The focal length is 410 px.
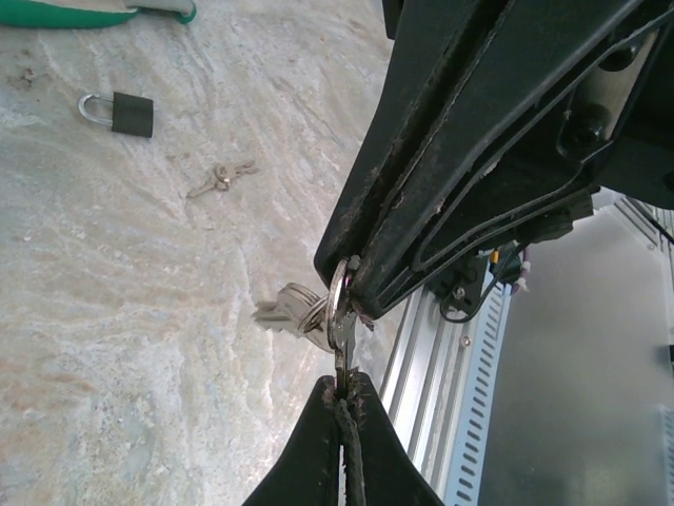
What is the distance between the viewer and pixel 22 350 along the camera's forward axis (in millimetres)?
242

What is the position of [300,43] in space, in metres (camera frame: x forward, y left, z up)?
(0.447, 0.038, 0.230)

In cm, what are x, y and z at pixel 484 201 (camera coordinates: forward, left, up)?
(9.7, -3.5, 1.3)

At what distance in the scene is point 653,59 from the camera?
0.077m

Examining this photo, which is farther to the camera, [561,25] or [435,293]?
[435,293]

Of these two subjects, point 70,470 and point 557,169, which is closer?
point 557,169

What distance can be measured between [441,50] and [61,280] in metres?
0.278

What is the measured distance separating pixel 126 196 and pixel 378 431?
29.2 centimetres

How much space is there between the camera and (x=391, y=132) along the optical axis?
0.075 m

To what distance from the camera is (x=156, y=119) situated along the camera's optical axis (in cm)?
33.2

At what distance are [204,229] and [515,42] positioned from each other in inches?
11.42

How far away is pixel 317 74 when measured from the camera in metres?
0.446

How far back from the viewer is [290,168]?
38.6cm

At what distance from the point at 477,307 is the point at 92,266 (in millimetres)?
333

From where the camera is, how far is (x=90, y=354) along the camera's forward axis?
0.846ft

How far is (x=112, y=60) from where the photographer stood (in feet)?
1.077

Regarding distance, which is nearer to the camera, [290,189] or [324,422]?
[324,422]
